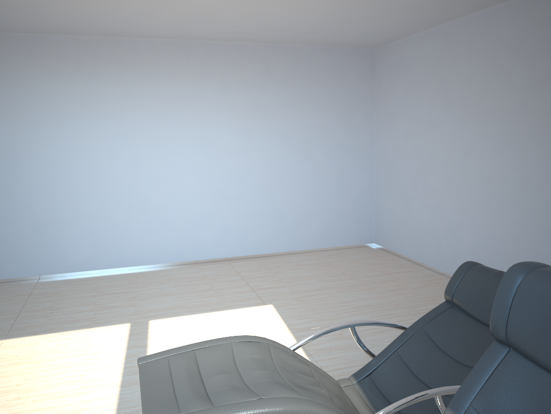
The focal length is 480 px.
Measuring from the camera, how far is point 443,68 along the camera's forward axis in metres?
5.54

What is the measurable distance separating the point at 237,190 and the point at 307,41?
2.20 meters

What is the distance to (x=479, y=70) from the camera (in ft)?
16.4

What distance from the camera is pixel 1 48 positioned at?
549 cm

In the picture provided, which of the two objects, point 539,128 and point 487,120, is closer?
point 539,128

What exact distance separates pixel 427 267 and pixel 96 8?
15.6ft

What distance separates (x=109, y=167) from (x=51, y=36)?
5.43 ft

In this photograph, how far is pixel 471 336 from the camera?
97.4 inches

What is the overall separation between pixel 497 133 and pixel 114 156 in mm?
4444

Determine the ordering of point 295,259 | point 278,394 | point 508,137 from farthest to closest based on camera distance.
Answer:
point 295,259 > point 508,137 > point 278,394

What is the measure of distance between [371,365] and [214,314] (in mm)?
2319

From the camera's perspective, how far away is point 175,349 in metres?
2.28

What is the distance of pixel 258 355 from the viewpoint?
7.39 ft

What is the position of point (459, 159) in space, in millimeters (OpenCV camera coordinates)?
(2073, -529, 5366)

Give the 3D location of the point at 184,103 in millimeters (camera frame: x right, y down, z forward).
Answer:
(-1185, -1346, 6199)

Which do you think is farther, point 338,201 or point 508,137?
point 338,201

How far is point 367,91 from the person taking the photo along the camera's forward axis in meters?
6.97

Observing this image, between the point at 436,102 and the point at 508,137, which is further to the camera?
the point at 436,102

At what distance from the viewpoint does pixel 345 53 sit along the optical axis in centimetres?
679

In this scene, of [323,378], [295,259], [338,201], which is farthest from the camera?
[338,201]

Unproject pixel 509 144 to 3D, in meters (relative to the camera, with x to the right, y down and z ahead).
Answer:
(2.29, -0.61, 4.67)

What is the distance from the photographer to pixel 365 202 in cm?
721

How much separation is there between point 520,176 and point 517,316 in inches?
135
